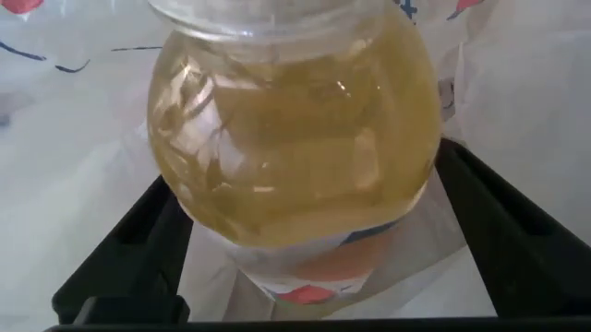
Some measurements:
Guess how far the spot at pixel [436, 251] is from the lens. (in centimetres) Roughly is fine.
About 16 cm

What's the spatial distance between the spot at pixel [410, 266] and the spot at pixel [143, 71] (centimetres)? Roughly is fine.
About 27 cm

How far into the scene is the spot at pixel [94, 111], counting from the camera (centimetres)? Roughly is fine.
About 25 cm

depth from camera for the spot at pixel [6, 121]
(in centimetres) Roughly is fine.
About 25 cm

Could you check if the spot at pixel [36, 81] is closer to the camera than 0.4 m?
Yes

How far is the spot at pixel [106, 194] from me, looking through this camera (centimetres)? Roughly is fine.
About 20 cm

